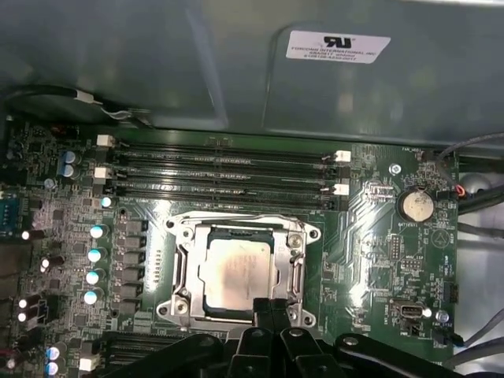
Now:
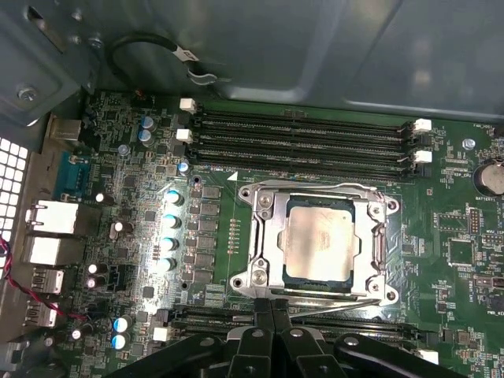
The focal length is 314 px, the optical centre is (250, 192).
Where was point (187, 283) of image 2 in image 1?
[117, 311]
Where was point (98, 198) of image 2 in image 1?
[24, 236]
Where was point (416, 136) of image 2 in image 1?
[335, 168]
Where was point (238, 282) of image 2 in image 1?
[163, 310]
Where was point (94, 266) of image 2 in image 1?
[23, 301]
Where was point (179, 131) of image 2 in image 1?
[96, 169]
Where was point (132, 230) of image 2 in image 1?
[63, 262]
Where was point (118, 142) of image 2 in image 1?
[45, 175]
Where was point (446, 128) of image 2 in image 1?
[374, 153]
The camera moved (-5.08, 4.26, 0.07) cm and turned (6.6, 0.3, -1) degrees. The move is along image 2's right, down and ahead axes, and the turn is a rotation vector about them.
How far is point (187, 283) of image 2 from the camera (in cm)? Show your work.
In image 1: (117, 311)
Lens distortion: small
Corrected for the turn = (117, 311) rotated by (-6.6, -0.3, 1) degrees = (106, 352)
Shift in x = 106 − 187 = -81 px
Pixels from centre = 106 − 250 = -144 px
Depth = (focal length × move right − pixels from centre × move ahead) / shift = (314 × (-5.08) − (-144) × 0.07) / (-81) = (-1595.12 − (-10.08)) / (-81) = -1585.04 / (-81) = 19.6 cm
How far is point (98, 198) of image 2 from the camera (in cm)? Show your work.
In image 1: (24, 236)
Lens distortion: small
Corrected for the turn = (24, 236) rotated by (-6.6, -0.3, 1) degrees = (15, 270)
Shift in x = 15 − 98 = -83 px
Pixels from centre = 15 − 250 = -235 px
Depth = (focal length × move right − pixels from centre × move ahead) / shift = (314 × (-5.08) − (-235) × 0.07) / (-83) = (-1595.12 − (-16.45)) / (-83) = -1578.67 / (-83) = 19.0 cm
